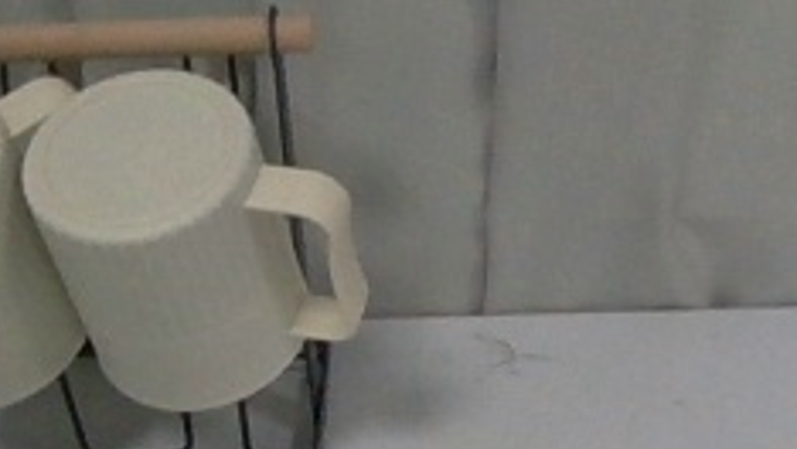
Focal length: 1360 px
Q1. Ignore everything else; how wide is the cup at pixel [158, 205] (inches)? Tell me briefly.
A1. Width-wise, the cup at pixel [158, 205] comes in at 3.5 inches.

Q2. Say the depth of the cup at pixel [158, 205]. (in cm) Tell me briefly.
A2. The range from the camera to the cup at pixel [158, 205] is 42.0 centimetres.

